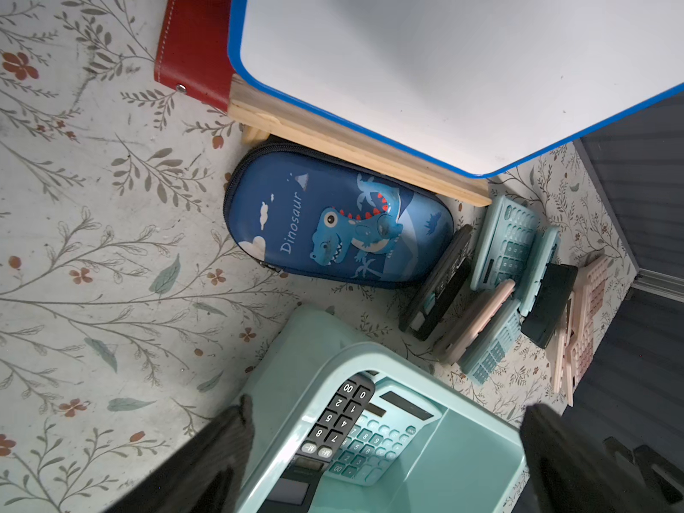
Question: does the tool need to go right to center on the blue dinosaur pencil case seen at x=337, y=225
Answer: no

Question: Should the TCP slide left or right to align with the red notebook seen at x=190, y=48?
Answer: left

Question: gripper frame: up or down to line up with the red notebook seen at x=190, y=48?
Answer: up

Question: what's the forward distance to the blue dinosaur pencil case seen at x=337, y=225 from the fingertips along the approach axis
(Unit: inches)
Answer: 7 in

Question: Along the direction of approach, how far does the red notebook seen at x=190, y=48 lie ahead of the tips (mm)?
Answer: 176 mm

